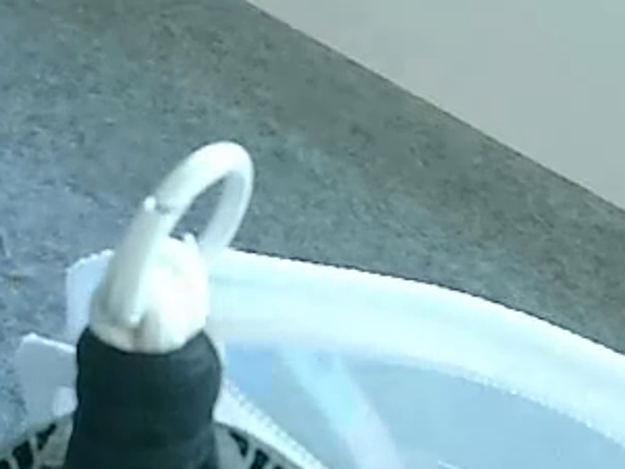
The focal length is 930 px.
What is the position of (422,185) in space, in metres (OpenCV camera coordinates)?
(0.059, -0.026, 0.520)

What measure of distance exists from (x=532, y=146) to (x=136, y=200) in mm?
274

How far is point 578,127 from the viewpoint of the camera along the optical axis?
1.894 ft

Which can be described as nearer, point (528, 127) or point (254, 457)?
point (254, 457)

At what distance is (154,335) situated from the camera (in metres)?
0.100

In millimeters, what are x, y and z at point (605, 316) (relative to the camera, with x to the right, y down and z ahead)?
(147, 42, 497)

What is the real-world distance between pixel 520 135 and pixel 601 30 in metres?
0.078

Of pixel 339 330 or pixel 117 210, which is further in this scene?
pixel 117 210

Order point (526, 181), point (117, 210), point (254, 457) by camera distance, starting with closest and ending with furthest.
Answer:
point (254, 457) < point (117, 210) < point (526, 181)

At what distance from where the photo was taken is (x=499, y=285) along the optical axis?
48.1 centimetres

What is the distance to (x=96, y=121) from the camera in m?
0.454

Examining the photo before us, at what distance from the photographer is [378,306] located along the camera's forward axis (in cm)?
13.5

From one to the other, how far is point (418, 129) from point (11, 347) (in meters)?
0.299

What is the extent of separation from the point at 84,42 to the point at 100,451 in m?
0.425

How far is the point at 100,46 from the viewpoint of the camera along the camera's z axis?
50.1cm

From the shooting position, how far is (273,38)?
57.3 centimetres

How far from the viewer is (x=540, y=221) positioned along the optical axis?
53.7 centimetres

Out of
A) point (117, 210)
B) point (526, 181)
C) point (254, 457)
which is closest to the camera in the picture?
point (254, 457)

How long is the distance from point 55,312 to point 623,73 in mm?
355

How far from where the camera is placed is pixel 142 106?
18.74 inches

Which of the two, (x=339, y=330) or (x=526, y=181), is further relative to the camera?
(x=526, y=181)

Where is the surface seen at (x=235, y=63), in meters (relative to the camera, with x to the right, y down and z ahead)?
(-0.044, -0.098, 0.539)

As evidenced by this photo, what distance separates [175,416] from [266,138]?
400mm
